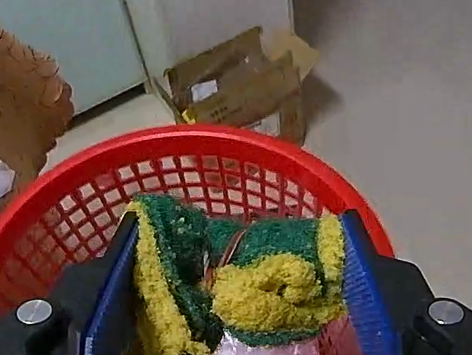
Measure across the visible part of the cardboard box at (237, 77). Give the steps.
True span ≈ 27.6 cm
Endpoints: (176, 66), (300, 89)
Apparent span = √((300 - 176)² + (89 - 66)²) = 126 px
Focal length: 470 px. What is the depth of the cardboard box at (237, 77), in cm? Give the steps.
Distance from the camera = focal length · true span / apparent span = 470 · 27.6 / 126 = 103.0 cm
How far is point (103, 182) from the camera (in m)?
0.255
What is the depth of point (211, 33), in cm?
103.0
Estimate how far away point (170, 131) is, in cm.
25.5
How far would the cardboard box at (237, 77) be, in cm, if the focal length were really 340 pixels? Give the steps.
Distance from the camera = focal length · true span / apparent span = 340 · 27.6 / 126 = 74.5 cm
